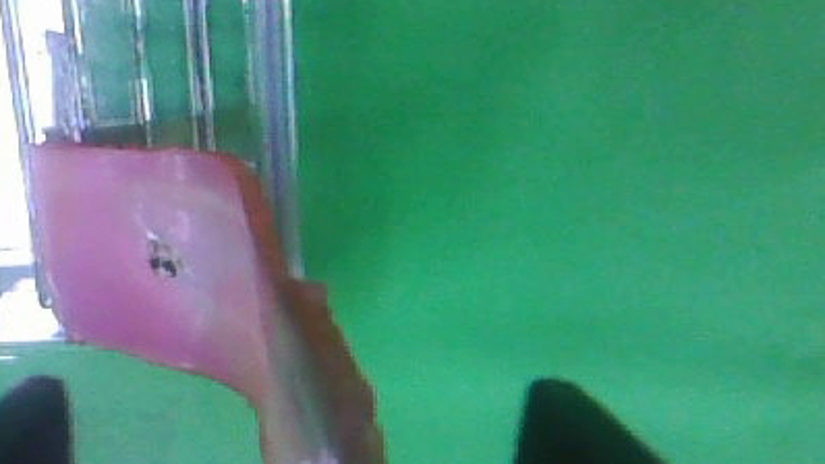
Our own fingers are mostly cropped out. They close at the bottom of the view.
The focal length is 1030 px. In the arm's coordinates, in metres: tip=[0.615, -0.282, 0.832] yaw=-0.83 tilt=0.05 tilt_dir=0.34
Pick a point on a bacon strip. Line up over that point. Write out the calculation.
Bacon strip: pixel (193, 276)
Spot straight below the gripper: (279, 224)
Error right in the image ~ -0.016 m
Error up in the image ~ -0.006 m
Image right, in the arm's axes = (cos(yaw), sin(yaw)) = (cos(-0.83), sin(-0.83)) = (0.675, -0.738)
Image up, in the arm's axes = (-sin(yaw), cos(yaw)) = (0.738, 0.675)
Move = error right * image right + error up * image up = -0.016 * (0.675, -0.738) + (-0.006) * (0.738, 0.675) = (-0.015, 0.008) m
Target = tip + move = (0.615, -0.282) + (-0.015, 0.008) = (0.600, -0.274) m
Distance to move = sqrt((-0.015)**2 + 0.008**2) = 0.017 m
Lined up before the move (within 0.02 m)? 0.017 < 0.02, so yes
